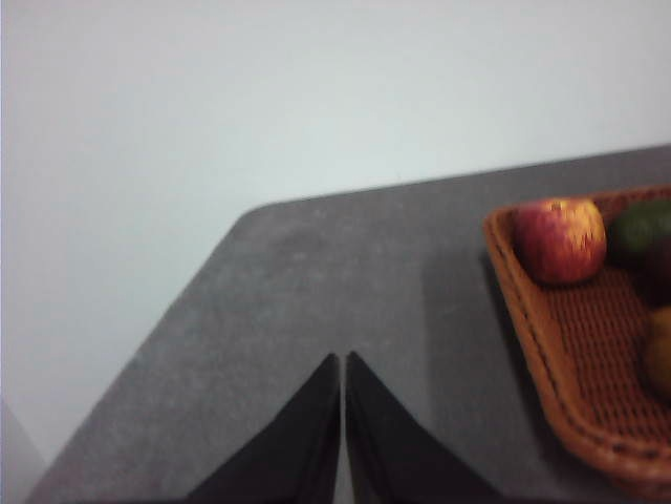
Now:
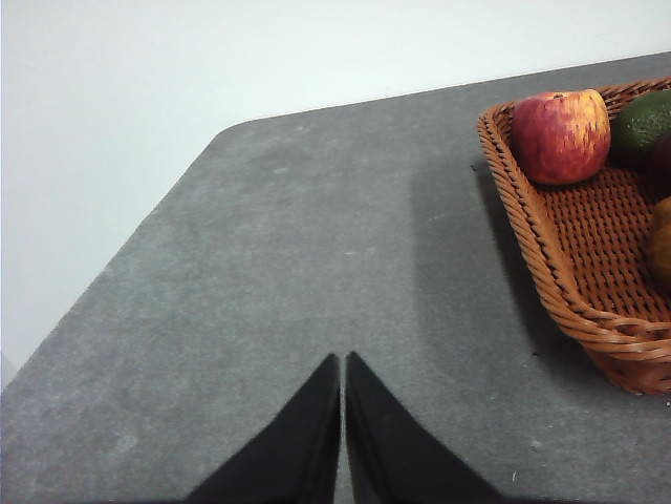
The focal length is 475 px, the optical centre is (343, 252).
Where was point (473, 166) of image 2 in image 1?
[480, 258]
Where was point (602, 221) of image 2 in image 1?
[602, 321]
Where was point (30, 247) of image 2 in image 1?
[55, 318]
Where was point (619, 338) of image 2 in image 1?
[615, 457]
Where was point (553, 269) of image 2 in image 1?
[554, 383]
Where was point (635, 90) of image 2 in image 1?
[628, 197]
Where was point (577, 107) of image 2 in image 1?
[573, 218]
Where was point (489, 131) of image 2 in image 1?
[493, 234]
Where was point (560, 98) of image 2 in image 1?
[558, 209]
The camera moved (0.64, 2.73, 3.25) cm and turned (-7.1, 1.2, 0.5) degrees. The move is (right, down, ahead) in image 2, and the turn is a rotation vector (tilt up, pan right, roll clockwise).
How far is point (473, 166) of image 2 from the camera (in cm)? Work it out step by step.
In image 1: (480, 258)
Lens distortion: small
Without the rotation = (480, 258) rotated by (7.1, -1.2, -0.5) degrees = (470, 198)
Parallax in y = 198 - 166 = 32 px
Pixels from centre = 198 - 252 = -54 px
Depth = (focal length * move down - pixels from centre * move ahead) / parallax = (475 * 2.73 - (-54) * 3.25) / 32 = (1296.75 - (-175.5)) / 32 = 1472.25 / 32 = 46.0 cm
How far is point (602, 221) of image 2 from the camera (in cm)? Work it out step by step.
In image 1: (602, 321)
Lens distortion: small
Without the rotation = (602, 321) rotated by (7.1, -1.2, -0.5) degrees = (587, 259)
Parallax in y = 259 - 221 = 38 px
Pixels from centre = 259 - 252 = 7 px
Depth = (focal length * move down - pixels from centre * move ahead) / parallax = (475 * 2.73 - 7 * 3.25) / 38 = (1296.75 - 22.75) / 38 = 1274 / 38 = 33.5 cm
